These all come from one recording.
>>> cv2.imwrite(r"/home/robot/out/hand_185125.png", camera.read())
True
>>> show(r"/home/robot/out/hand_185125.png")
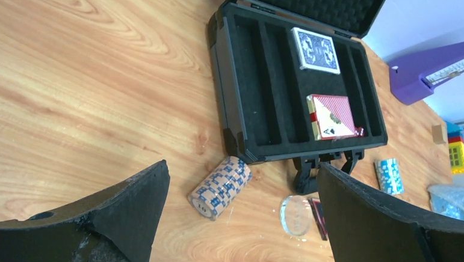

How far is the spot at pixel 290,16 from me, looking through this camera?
I'd estimate 40.5 cm.
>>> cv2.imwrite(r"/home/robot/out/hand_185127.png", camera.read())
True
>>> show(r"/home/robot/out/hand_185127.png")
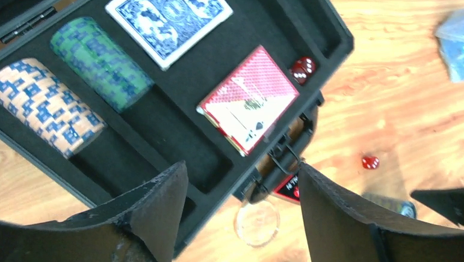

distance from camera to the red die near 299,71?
The red die near 299,71 sits about 29.3 cm away.
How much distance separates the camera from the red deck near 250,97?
Somewhere near 25.4 cm.
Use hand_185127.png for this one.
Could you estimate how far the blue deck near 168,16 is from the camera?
Around 22.9 cm.
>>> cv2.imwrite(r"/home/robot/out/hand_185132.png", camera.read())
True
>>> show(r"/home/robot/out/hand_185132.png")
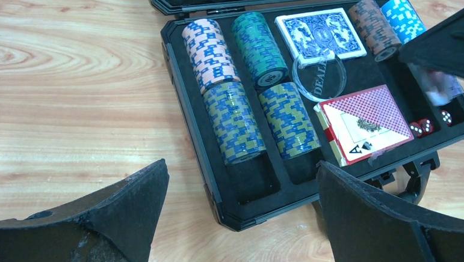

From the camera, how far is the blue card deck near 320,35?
The depth is 28.1 cm.
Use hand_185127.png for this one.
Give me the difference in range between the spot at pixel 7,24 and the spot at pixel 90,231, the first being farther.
The spot at pixel 7,24 sits 13.6 cm further back.
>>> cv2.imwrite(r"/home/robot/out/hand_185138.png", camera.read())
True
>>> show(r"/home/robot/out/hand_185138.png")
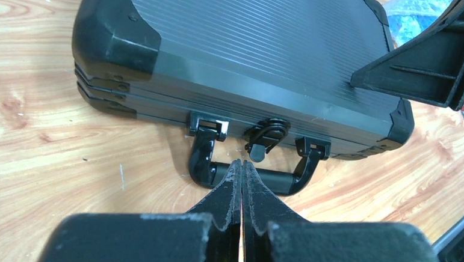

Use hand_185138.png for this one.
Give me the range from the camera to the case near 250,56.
Roughly 20.5 cm from the viewpoint.
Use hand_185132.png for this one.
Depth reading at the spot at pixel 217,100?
Estimated at 22.6 cm.
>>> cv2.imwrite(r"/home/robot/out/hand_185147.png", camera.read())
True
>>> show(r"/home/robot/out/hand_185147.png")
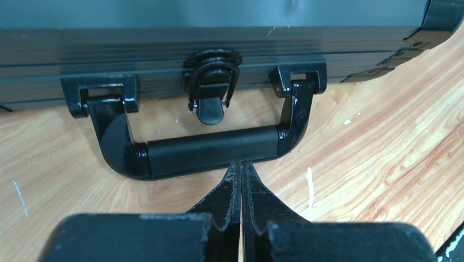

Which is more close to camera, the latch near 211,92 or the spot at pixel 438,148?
Closer: the latch near 211,92
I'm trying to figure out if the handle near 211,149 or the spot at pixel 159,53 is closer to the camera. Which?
The spot at pixel 159,53.
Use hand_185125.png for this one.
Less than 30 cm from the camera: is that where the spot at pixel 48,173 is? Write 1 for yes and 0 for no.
1
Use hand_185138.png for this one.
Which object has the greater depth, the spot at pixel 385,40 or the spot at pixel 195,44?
The more distant is the spot at pixel 385,40.
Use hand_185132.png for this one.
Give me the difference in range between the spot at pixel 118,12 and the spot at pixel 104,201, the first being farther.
Just about 22.6 cm.
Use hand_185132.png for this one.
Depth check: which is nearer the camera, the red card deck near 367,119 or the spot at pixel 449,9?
Going with the red card deck near 367,119.
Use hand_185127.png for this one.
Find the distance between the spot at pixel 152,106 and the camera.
Roughly 24.7 cm.
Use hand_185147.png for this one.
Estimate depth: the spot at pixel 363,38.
The camera is 15.0 cm from the spot at pixel 363,38.
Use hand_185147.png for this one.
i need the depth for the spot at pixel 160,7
I'd estimate 10.7 cm.
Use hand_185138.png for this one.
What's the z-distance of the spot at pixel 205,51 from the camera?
I'd say 18.8 cm.
